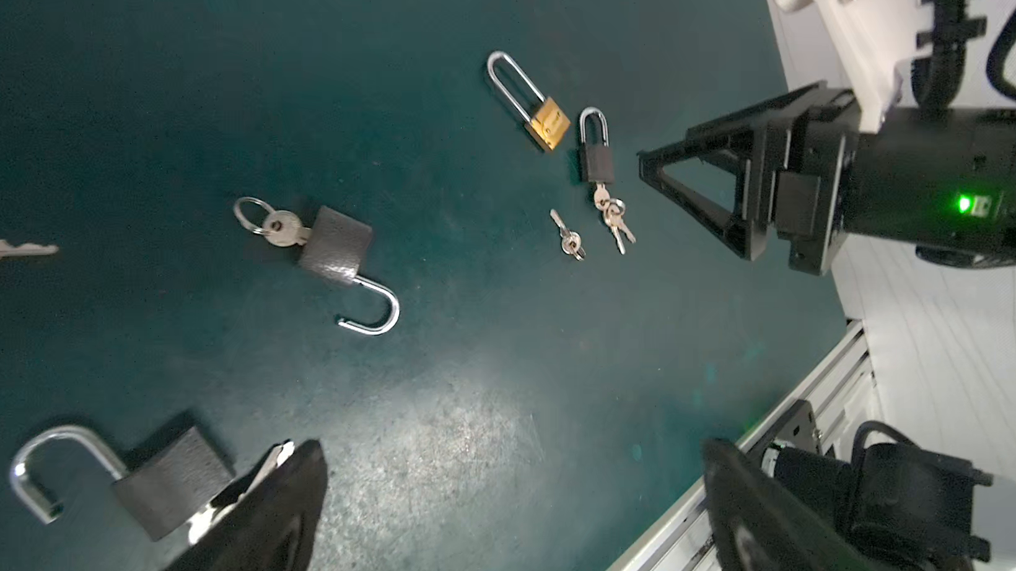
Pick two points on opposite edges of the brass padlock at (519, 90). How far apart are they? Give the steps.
True size ≈ 7.6 cm
Opposite edges: (489, 55), (561, 140)
Size in the image = √((561 − 489)² + (140 − 55)²) = 111 px
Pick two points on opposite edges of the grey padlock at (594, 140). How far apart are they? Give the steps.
True size ≈ 6.4 cm
Opposite edges: (592, 107), (598, 183)
Size in the image = √((598 − 592)² + (183 − 107)²) = 76 px
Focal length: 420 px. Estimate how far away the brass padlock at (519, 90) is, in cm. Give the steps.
Depth = focal length × true size / size in the image = 420 × 7.6 / 111 = 28.8 cm
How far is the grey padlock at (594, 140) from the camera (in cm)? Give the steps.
Depth = focal length × true size / size in the image = 420 × 6.4 / 76 = 35.4 cm
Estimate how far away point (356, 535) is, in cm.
21.2
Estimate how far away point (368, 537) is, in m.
0.21
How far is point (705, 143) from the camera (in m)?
0.22
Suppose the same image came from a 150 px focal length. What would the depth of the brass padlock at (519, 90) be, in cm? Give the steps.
Depth = focal length × true size / size in the image = 150 × 7.6 / 111 = 10.3 cm
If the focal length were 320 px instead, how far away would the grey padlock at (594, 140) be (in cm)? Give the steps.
Depth = focal length × true size / size in the image = 320 × 6.4 / 76 = 26.9 cm
